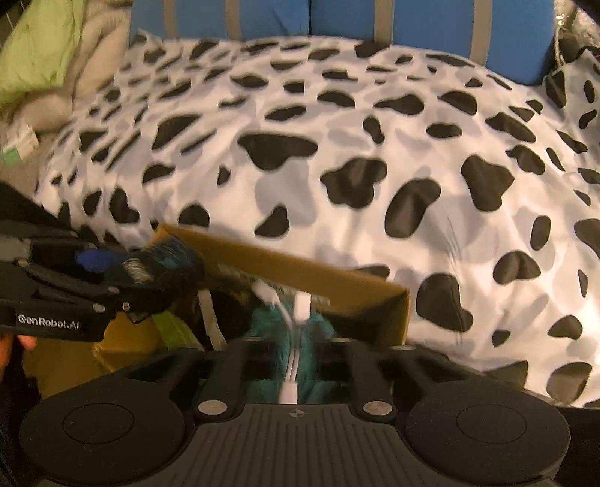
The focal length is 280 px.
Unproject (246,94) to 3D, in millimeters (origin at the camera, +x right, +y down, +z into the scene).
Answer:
(-87, -284, 418)

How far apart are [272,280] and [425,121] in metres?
0.297

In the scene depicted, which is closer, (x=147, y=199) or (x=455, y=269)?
(x=455, y=269)

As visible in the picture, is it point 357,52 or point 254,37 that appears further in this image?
point 254,37

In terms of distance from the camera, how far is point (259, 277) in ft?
0.923

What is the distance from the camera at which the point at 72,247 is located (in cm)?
16.3

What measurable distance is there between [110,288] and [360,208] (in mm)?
231

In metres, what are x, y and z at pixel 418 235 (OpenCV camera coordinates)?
(0.118, -0.024, 0.255)

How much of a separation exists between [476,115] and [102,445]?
50.3 centimetres

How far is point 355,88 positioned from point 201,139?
0.264 metres

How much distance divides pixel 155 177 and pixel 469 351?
44.8 centimetres

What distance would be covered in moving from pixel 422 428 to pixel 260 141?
35.5 centimetres

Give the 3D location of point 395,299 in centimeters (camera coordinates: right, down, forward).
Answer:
(8.0, 3.2, 21.9)

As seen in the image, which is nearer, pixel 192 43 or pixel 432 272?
pixel 432 272

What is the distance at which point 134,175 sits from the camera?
1.167ft

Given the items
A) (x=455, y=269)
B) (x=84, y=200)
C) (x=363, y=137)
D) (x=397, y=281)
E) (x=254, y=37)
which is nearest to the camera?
(x=455, y=269)

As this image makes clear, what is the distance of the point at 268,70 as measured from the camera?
1.480ft

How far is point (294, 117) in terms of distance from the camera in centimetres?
36.1

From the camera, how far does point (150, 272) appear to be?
0.596 ft

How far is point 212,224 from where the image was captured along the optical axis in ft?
1.013

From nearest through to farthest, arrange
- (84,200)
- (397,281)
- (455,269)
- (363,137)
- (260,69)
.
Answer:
(455,269) → (397,281) → (363,137) → (84,200) → (260,69)

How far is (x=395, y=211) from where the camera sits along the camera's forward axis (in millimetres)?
265

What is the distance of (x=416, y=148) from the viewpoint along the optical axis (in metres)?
0.300
